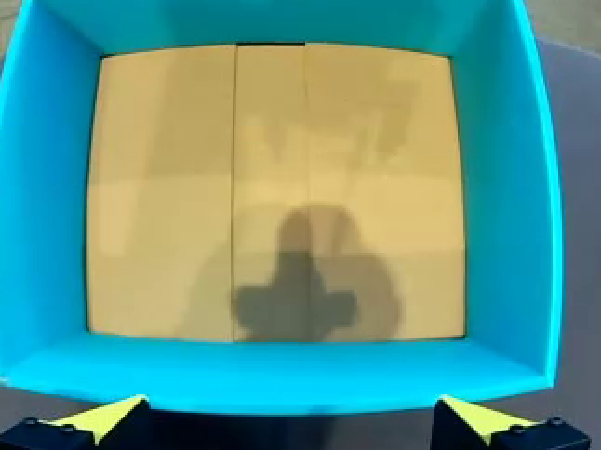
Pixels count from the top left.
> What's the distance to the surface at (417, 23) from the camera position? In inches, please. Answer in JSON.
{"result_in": 12.0}
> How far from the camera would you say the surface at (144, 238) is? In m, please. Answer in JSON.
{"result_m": 0.335}
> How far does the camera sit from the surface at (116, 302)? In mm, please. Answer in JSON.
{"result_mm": 330}
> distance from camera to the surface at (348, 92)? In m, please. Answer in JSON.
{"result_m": 0.349}
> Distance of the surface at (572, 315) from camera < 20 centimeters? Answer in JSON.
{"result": false}
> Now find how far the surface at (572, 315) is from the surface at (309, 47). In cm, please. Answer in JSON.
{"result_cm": 38.7}
